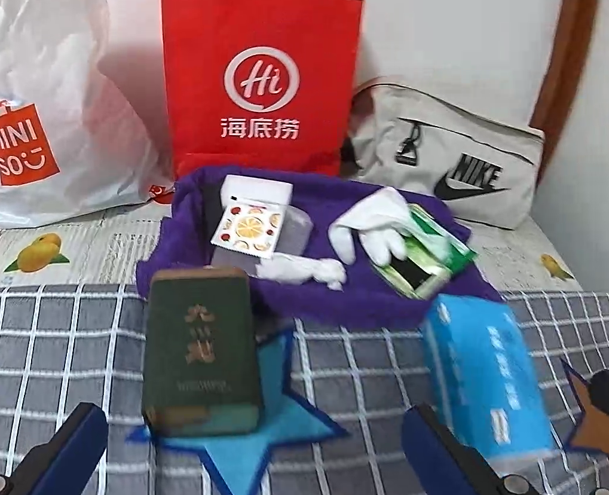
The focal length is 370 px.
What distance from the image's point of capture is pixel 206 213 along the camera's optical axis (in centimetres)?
40.4

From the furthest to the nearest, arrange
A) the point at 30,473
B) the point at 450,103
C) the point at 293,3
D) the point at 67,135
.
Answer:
the point at 450,103
the point at 293,3
the point at 67,135
the point at 30,473

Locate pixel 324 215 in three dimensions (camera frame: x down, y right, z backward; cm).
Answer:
(-4.1, 2.5, -46.4)

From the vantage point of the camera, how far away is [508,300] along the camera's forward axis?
40.1 centimetres

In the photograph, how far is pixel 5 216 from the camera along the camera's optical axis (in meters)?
0.354

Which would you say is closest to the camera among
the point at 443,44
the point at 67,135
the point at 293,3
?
the point at 67,135

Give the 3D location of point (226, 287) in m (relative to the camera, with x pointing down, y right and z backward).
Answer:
(0.030, -0.059, -0.275)

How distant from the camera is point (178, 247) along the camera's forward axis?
0.337 metres

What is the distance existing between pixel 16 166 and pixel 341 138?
0.397 meters

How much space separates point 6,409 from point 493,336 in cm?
42.5

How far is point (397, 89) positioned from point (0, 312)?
54.6cm

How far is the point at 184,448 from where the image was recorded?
229 mm

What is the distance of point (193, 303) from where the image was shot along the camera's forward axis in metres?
0.256

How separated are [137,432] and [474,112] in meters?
0.567

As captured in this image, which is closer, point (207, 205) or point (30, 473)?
point (30, 473)

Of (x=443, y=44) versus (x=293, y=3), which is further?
(x=443, y=44)

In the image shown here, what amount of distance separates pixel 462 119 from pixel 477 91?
0.197m

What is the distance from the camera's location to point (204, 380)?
213 millimetres

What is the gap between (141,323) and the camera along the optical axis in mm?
294

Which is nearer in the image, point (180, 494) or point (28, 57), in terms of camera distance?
point (180, 494)

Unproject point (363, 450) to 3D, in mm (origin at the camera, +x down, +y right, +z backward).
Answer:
(154, 50, -251)

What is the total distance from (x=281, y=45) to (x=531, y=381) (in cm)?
41.8

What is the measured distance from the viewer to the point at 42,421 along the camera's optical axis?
0.694 ft
